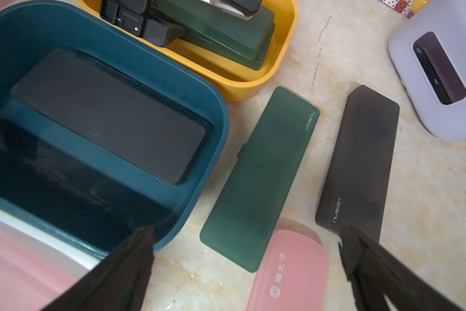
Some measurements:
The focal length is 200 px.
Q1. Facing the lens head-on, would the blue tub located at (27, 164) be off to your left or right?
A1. right

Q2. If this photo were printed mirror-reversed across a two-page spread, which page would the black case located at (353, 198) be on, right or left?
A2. left

